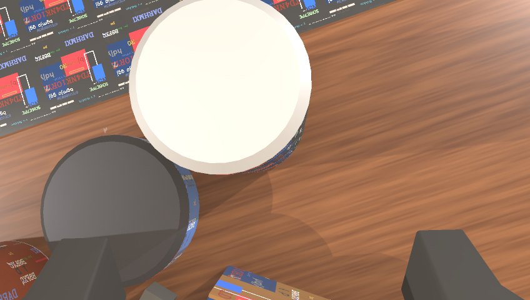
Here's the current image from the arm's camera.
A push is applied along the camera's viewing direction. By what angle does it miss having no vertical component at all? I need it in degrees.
85

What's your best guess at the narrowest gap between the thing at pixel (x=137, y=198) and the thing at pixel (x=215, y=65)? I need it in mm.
16

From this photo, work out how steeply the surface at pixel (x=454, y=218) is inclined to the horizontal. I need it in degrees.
0

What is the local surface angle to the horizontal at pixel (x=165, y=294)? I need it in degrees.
90

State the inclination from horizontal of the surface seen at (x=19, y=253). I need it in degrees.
90

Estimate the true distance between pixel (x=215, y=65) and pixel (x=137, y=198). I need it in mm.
117

